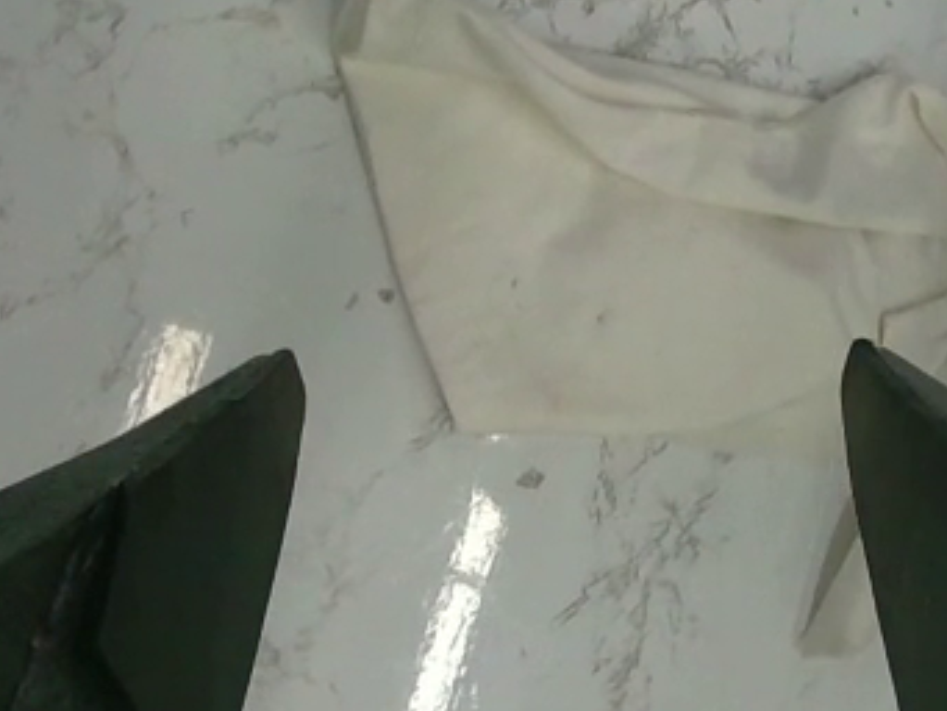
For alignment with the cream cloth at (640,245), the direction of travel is right.
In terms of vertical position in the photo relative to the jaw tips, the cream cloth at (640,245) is further up.
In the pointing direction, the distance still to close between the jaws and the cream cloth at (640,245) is 6.4 in.
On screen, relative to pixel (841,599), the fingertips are higher.
